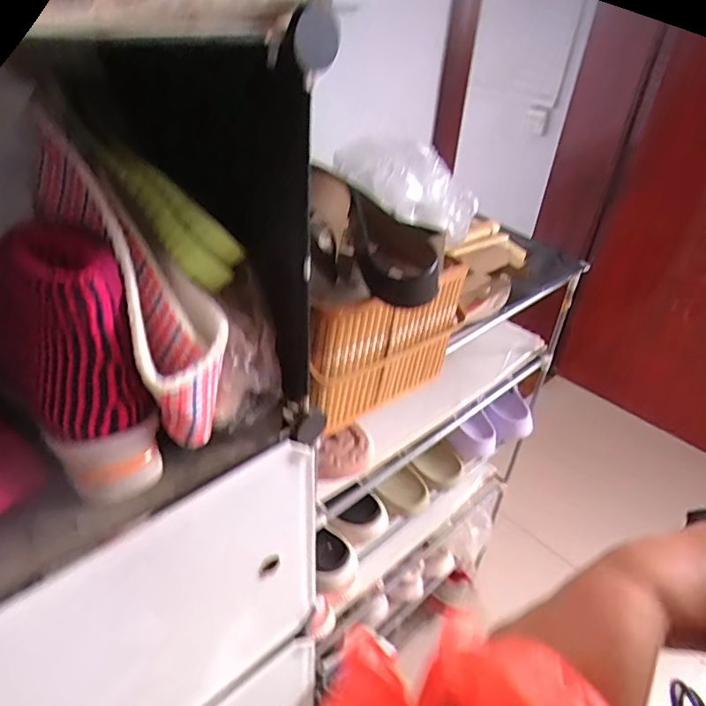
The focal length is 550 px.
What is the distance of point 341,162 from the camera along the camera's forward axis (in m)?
0.74

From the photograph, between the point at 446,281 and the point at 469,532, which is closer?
the point at 446,281

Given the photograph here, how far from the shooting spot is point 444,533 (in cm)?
114.8

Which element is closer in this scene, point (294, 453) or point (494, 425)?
point (294, 453)

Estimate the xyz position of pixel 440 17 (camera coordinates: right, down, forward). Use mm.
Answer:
(149, -570, 942)

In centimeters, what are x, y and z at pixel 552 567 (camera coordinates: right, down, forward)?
(55.5, 60.0, 154.8)

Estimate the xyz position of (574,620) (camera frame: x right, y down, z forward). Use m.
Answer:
(0.112, 0.136, 0.282)

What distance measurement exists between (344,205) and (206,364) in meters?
0.18

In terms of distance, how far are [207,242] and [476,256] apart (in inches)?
20.30

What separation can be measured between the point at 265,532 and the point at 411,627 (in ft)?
2.96

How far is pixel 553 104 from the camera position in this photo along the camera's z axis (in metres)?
2.01

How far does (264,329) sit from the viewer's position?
1.531 ft

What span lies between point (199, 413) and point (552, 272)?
2.317 feet

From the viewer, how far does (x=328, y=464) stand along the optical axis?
63.6cm

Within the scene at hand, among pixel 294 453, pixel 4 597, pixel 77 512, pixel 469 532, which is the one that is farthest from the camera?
pixel 469 532

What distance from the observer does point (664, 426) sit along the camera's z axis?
2.04 meters

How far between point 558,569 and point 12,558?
1.49 m

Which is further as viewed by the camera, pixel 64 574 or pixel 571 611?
pixel 64 574

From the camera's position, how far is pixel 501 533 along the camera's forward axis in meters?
1.53

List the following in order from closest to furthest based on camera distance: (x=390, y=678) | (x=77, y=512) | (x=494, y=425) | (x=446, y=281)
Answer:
(x=390, y=678) → (x=77, y=512) → (x=446, y=281) → (x=494, y=425)

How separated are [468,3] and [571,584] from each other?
3.076 ft

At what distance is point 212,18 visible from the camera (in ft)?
0.96

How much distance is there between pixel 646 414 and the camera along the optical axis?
2020 millimetres
